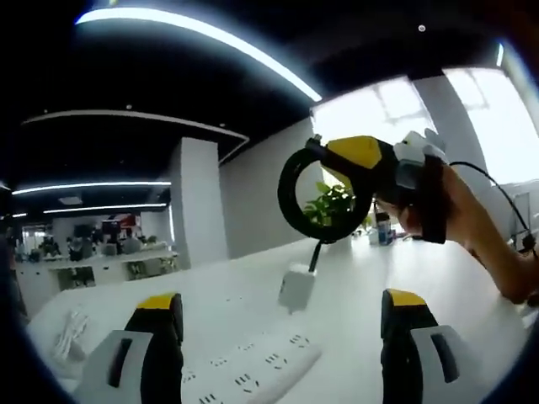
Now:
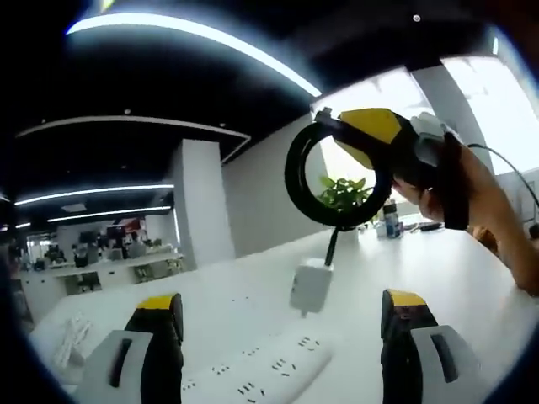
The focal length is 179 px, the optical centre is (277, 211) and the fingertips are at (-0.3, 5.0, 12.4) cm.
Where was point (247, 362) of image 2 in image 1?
[242, 356]
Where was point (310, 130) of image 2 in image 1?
[300, 155]
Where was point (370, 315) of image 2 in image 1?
[357, 317]
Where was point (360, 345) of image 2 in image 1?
[347, 343]
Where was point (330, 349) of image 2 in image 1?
[319, 347]
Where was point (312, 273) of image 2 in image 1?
[298, 278]
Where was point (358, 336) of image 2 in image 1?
[345, 335]
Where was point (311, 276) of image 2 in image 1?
[297, 280]
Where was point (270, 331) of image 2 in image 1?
[262, 329]
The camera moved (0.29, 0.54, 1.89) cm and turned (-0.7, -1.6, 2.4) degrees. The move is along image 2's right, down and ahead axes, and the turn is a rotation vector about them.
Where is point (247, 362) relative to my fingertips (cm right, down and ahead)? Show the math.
In image 1: (242, 356)
Lens distortion: too large to triangulate
Depth by eye ≈ 15.8 cm
Right of the camera ≈ -3.7 cm
Down from the camera ≈ 18.5 cm
From the fingertips = (right, down, depth) − fingertips = (-3.7, 18.5, 15.8) − (-0.3, 5.0, 12.4) = (-3.4, 13.5, 3.4) cm
Between the fingers? no
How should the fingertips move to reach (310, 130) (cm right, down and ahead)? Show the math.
In image 1: (300, 155)
Lens distortion: too large to triangulate
Depth by eye ≈ 14.9 cm
Right of the camera ≈ 3.0 cm
Down from the camera ≈ -7.5 cm
From the fingertips = (right, down, depth) − fingertips = (3.0, -7.5, 14.9) − (-0.3, 5.0, 12.4) = (3.3, -12.5, 2.5) cm
Between the fingers? no
